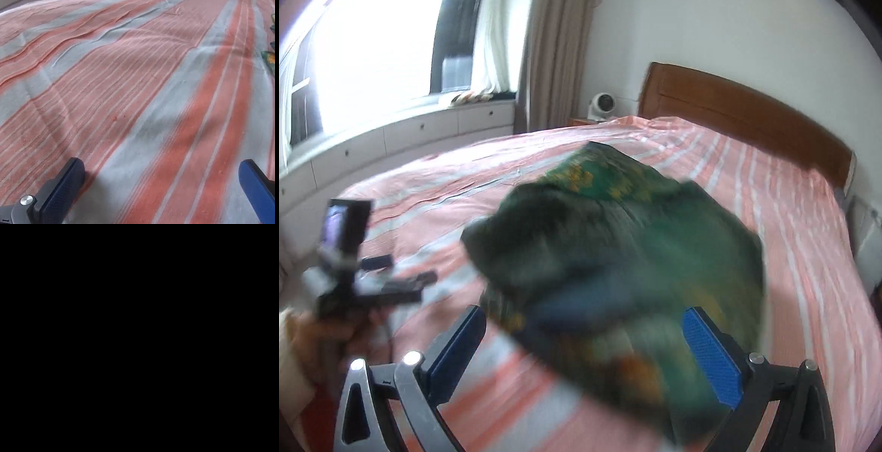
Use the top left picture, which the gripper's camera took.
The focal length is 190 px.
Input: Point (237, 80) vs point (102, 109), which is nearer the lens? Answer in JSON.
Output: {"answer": "point (102, 109)"}
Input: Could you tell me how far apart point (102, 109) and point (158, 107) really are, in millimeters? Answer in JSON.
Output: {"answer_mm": 35}
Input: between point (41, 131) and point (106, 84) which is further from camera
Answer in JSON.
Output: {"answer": "point (106, 84)"}
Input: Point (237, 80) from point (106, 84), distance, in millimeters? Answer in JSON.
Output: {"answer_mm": 110}
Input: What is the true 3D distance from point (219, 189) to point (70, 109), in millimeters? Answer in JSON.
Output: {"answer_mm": 96}
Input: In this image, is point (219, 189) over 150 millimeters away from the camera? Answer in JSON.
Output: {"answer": false}
